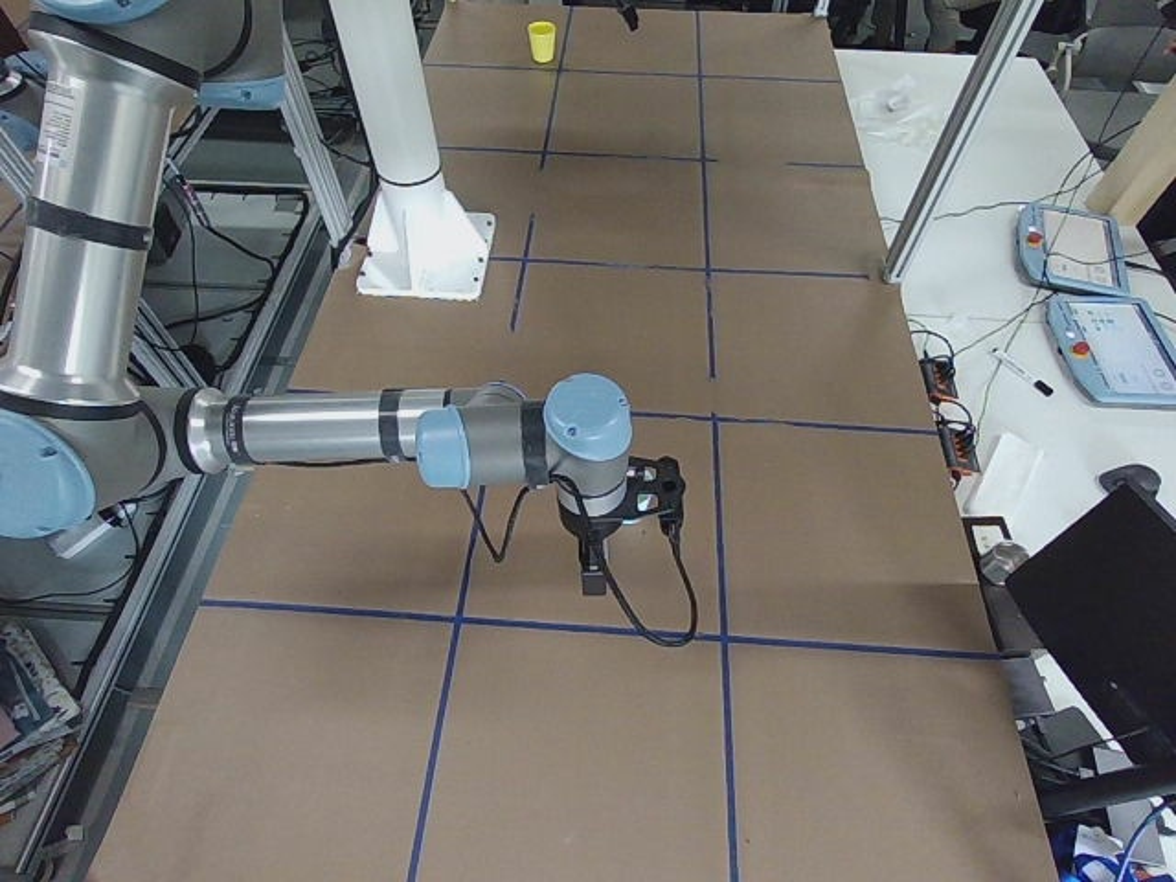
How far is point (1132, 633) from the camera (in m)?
0.80
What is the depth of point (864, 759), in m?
0.91
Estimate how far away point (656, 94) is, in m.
1.88
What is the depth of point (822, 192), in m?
1.63
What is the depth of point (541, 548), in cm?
108.8
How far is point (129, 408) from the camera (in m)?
0.61
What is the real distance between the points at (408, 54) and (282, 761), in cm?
108.1
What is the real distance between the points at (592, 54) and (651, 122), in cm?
38.9
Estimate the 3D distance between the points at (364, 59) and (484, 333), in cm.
50.6
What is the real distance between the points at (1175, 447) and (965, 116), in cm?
78.8
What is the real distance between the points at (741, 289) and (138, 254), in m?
1.12
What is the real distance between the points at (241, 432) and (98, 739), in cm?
150.5
